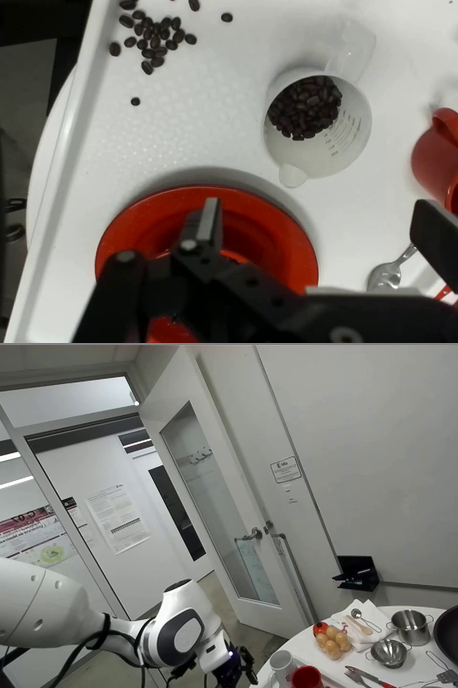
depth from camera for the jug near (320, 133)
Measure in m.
0.327 metres

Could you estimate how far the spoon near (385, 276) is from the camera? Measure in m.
0.431 metres

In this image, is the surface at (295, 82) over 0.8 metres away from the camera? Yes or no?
no

